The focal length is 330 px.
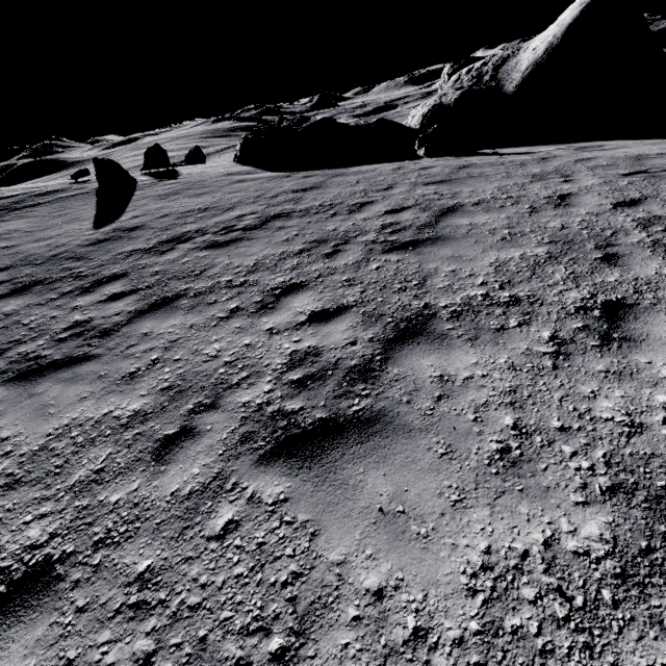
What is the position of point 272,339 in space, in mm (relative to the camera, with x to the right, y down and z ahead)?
(-774, 86, 4234)

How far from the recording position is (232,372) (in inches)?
151

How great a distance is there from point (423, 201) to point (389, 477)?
22.3 feet

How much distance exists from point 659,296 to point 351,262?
155 inches

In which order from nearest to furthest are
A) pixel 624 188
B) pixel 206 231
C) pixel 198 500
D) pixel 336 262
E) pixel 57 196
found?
pixel 198 500
pixel 336 262
pixel 624 188
pixel 206 231
pixel 57 196

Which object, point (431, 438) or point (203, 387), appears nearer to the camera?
point (431, 438)

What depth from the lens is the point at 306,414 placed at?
3.17 m

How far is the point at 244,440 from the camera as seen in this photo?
304 centimetres

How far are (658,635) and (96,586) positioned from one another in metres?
3.30

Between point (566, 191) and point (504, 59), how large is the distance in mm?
16637

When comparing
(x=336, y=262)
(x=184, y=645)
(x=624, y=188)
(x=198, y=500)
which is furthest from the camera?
(x=624, y=188)

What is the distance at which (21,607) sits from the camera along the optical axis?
2.23 metres

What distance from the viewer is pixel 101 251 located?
837 cm

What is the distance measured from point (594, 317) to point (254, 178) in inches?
490

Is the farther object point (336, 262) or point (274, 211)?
point (274, 211)

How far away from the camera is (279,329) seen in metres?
4.39

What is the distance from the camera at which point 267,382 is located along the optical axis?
11.9 feet

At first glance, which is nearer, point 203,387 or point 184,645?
point 184,645

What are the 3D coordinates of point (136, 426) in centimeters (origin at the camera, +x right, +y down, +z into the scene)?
(-201, 95, 340)

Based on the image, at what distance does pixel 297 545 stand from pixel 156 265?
6519 millimetres

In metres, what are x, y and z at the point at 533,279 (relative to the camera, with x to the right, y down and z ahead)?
(2.66, -0.71, 4.42)

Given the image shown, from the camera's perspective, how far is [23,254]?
29.9 feet

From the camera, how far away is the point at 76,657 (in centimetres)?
197
